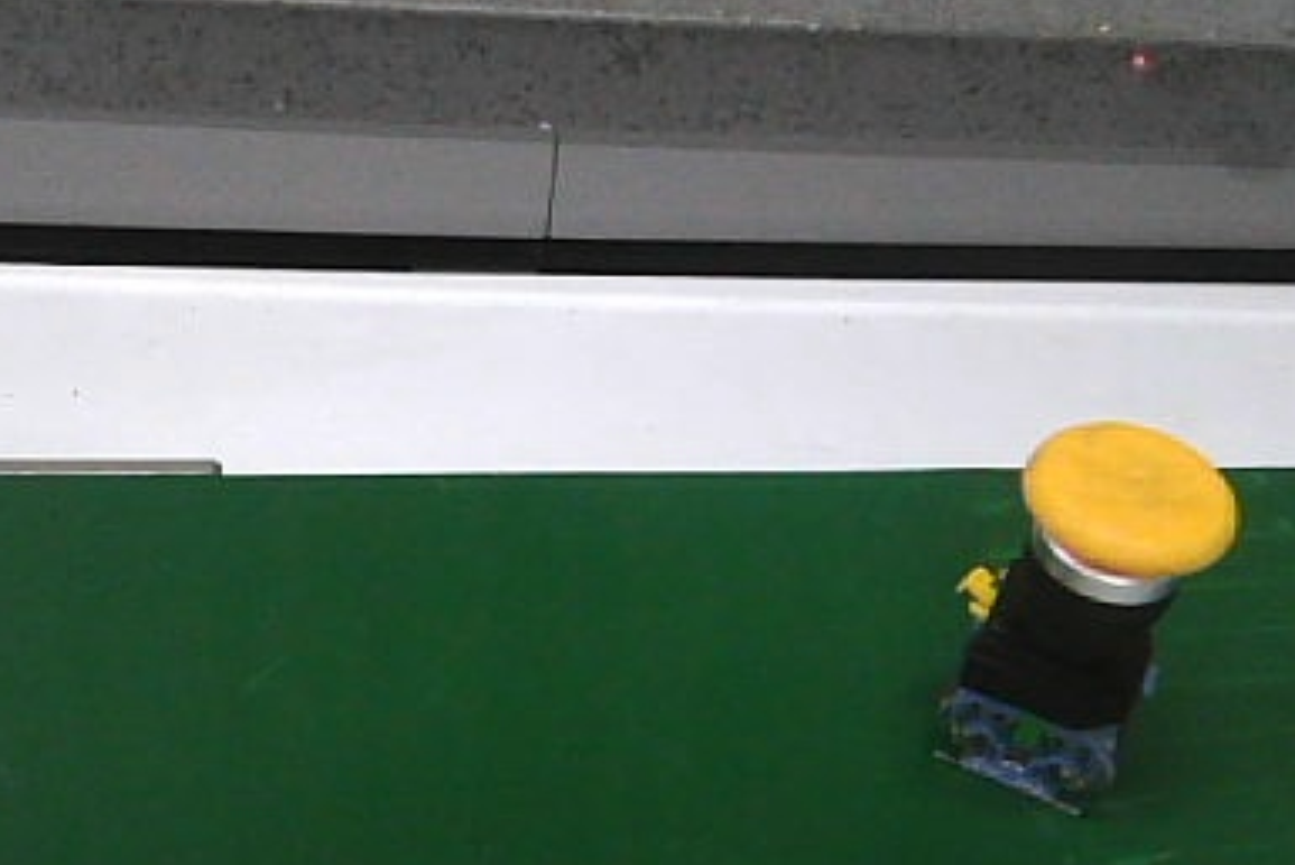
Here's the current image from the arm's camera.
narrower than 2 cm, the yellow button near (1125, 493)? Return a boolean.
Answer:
false
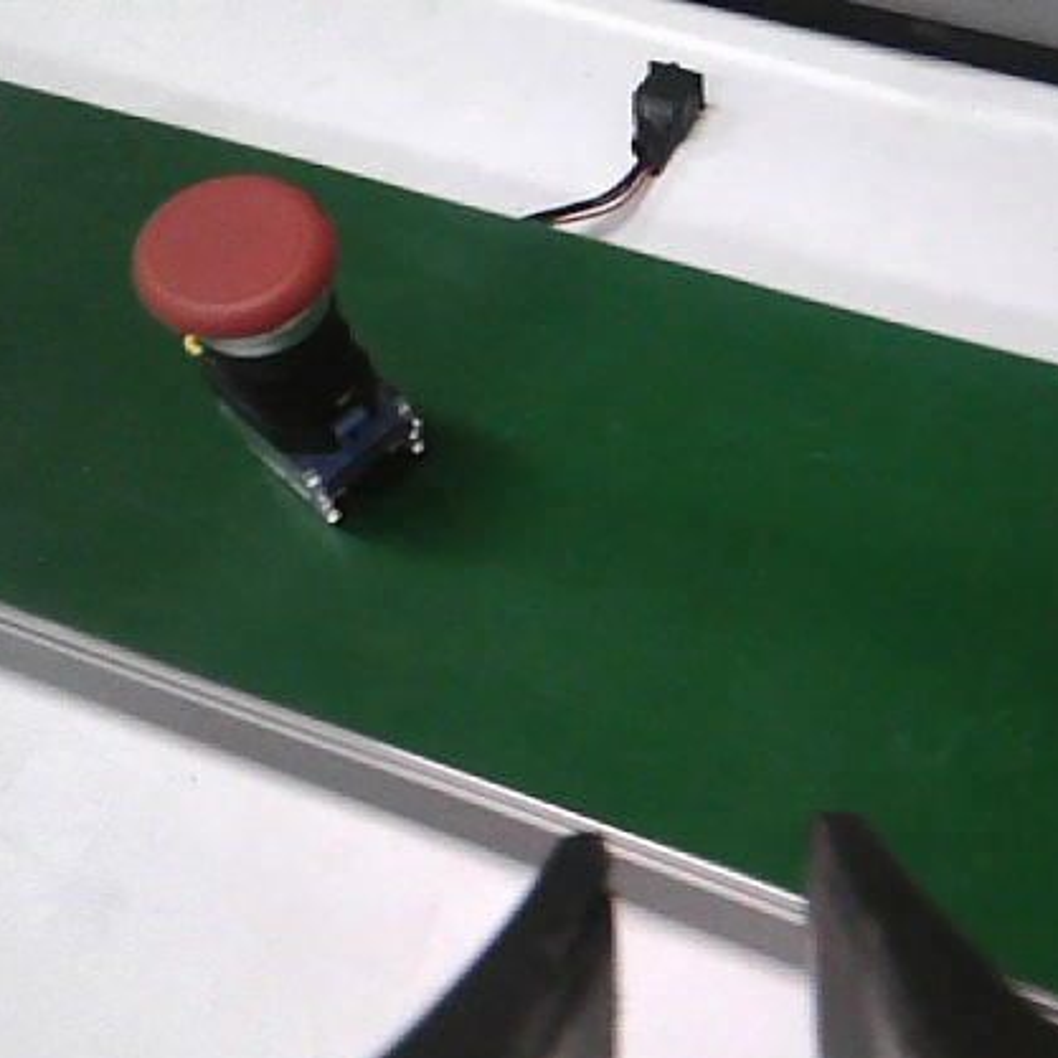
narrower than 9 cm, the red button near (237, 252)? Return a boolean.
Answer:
true
